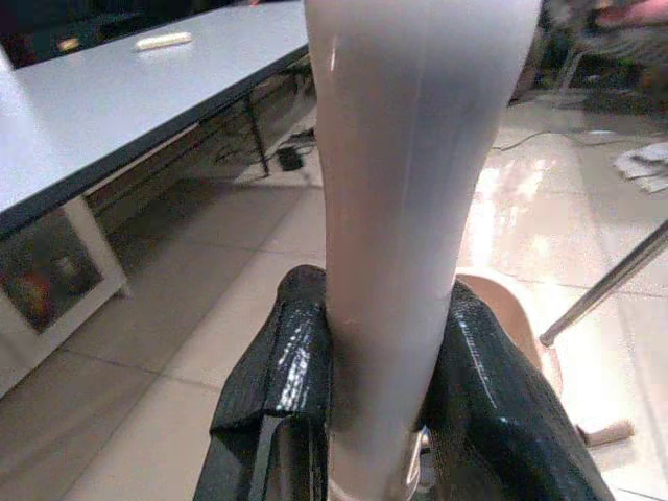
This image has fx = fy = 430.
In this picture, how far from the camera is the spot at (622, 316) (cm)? 98.5 centimeters.
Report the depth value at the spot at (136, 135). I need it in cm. 44.7 centimeters.
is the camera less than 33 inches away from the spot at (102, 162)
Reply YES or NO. YES.
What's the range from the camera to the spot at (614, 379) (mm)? 865 millimeters.
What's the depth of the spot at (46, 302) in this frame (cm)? 107.9 centimeters.
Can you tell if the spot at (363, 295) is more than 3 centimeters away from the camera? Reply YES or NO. YES.
